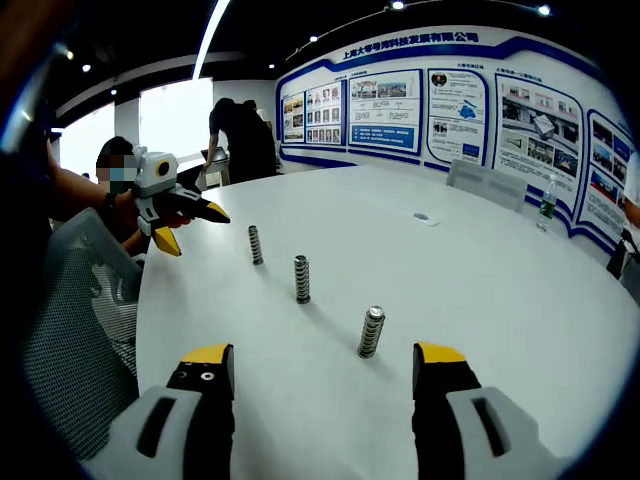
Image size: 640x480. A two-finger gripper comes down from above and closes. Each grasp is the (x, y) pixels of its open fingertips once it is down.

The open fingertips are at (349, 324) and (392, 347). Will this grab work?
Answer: Yes

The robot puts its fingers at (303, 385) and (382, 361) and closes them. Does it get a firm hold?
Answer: No

